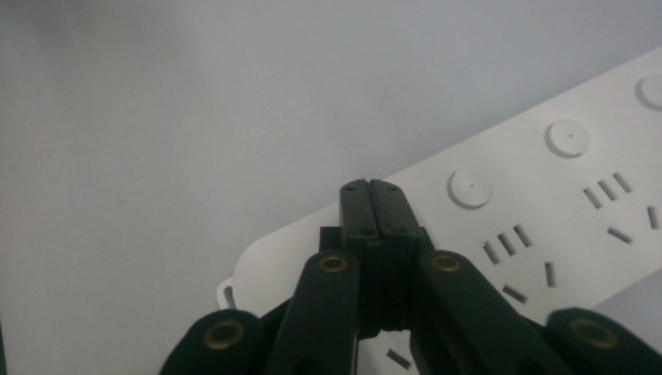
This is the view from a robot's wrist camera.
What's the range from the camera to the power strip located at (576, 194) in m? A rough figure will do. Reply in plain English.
Its depth is about 0.11 m.
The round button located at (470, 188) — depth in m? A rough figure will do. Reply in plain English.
I'd estimate 0.11 m.
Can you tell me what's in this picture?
A black two-jawed gripper is positioned over a white power strip with round buttons and slotted sockets, lying on a plain pale surface.
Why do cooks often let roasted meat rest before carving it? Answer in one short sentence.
Resting helps the meat hold on to more of its juices when it is cut.
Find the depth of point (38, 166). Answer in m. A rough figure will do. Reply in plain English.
It's 0.16 m away.
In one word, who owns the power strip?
Unknown
